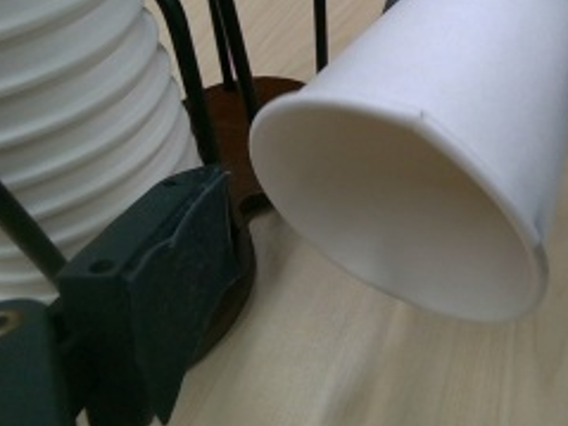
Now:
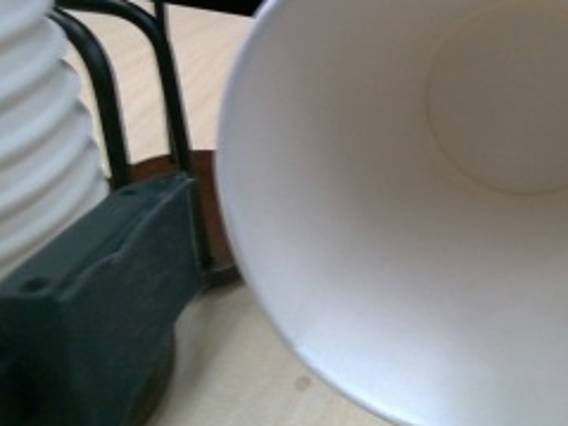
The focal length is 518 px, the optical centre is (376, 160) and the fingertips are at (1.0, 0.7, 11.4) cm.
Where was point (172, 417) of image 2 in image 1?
[260, 308]
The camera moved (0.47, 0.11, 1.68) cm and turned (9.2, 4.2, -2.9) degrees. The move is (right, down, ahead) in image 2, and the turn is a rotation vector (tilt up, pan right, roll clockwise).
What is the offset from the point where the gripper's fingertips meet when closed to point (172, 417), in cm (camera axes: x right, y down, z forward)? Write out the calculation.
Same point in image 1: (260, 308)
Lens distortion: small, but the point shifts too little to triangulate reliably
Estimated depth ≈ 18.4 cm
Right of the camera = (x − centre x) × depth / focal length = (172 − 376) × 18.4 / 518 = -7.2 cm
Down from the camera = (y − centre y) × depth / focal length = (417 − 160) × 18.4 / 518 = 9.1 cm
From the fingertips = (right, down, depth) − fingertips = (-7.2, 9.1, 18.4) − (1.0, 0.7, 11.4) = (-8.2, 8.4, 7.0) cm
Would closing now pinch that exact spot? no
